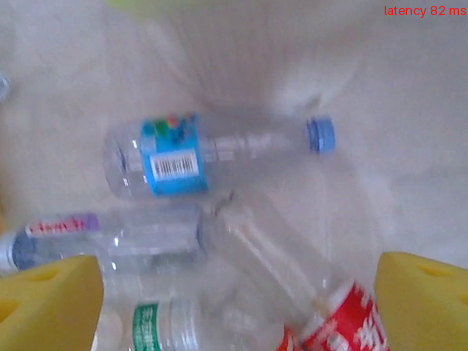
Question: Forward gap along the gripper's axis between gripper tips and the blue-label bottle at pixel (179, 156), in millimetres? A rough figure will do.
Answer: 201mm.

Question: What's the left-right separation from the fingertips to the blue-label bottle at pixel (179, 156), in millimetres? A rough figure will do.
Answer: Left by 44mm.

